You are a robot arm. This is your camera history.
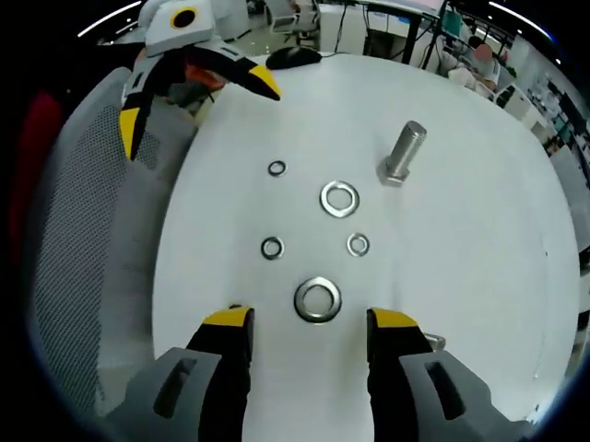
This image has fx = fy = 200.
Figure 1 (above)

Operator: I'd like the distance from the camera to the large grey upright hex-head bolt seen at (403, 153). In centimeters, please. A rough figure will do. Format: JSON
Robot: {"answer_cm": 14}
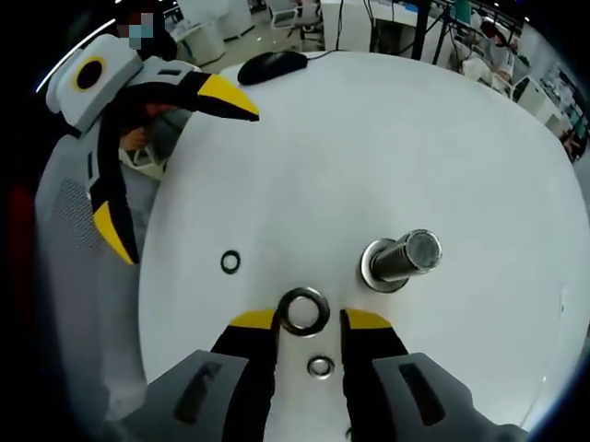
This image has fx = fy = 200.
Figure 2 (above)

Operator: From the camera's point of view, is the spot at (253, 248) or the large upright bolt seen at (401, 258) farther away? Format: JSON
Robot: {"answer": "spot at (253, 248)"}
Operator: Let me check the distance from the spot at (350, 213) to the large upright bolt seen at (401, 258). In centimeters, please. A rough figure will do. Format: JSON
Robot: {"answer_cm": 8}
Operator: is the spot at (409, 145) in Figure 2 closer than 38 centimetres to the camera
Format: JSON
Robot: {"answer": true}
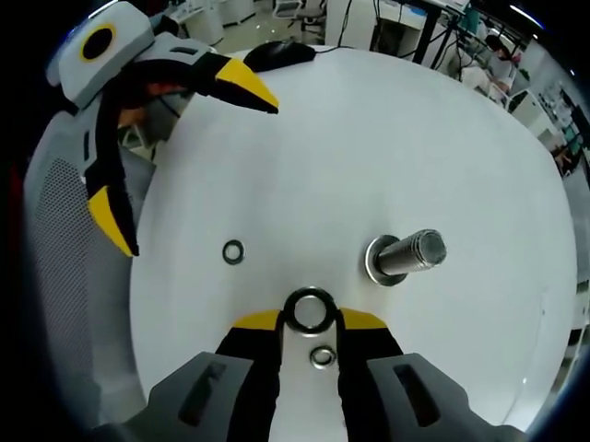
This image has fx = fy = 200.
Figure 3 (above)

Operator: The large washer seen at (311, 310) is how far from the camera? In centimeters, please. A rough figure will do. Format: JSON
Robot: {"answer_cm": 13}
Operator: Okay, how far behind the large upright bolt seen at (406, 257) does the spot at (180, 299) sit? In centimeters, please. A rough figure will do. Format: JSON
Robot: {"answer_cm": 5}
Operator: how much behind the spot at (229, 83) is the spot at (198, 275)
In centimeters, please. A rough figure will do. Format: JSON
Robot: {"answer_cm": 5}
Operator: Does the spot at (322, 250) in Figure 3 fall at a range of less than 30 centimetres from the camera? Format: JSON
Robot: {"answer": true}
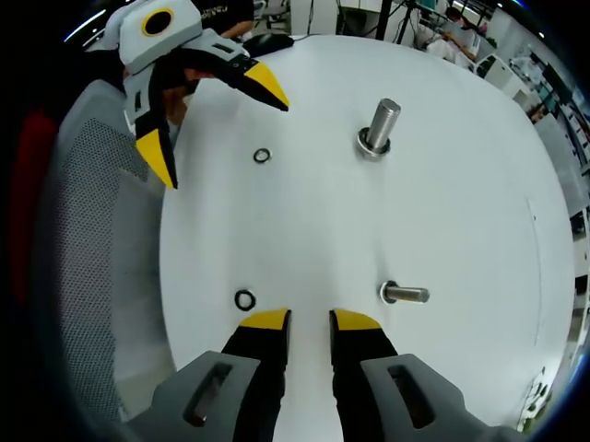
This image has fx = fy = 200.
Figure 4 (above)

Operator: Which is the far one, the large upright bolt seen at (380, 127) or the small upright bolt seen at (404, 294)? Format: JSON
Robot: {"answer": "large upright bolt"}
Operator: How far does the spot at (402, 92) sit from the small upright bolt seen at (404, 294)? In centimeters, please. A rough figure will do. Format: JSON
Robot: {"answer_cm": 28}
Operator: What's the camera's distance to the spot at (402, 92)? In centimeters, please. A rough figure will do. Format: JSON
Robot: {"answer_cm": 22}
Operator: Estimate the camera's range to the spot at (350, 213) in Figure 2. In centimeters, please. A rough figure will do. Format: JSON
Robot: {"answer_cm": 15}
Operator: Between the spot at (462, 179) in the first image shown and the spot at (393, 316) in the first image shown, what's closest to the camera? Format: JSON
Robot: {"answer": "spot at (393, 316) in the first image shown"}
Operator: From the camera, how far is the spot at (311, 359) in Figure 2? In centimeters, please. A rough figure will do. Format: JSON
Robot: {"answer_cm": 12}
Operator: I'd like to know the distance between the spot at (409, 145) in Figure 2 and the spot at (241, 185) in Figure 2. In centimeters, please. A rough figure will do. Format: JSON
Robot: {"answer_cm": 17}
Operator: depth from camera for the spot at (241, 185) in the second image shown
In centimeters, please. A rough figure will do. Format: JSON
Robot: {"answer_cm": 17}
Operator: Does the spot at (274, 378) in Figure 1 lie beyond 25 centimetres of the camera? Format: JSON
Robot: {"answer": false}
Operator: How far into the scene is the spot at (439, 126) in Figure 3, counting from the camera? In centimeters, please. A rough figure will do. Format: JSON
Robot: {"answer_cm": 18}
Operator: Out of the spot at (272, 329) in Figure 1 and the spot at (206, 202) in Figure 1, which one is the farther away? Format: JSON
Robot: {"answer": "spot at (206, 202) in Figure 1"}
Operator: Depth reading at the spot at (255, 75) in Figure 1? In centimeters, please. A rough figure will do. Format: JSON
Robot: {"answer_cm": 15}
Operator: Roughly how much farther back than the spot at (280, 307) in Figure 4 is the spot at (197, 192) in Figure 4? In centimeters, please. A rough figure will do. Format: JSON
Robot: {"answer_cm": 3}
